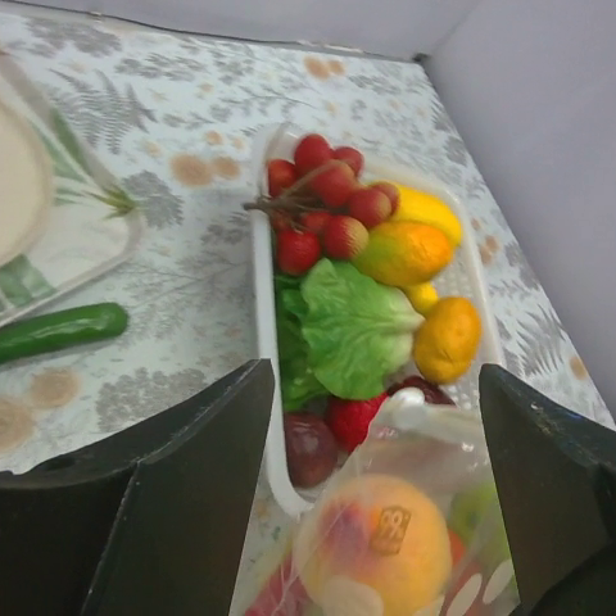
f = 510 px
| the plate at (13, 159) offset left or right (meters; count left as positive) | +0.29 |
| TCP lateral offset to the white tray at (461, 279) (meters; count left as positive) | -0.09 |
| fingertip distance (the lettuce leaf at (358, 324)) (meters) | 0.28 |
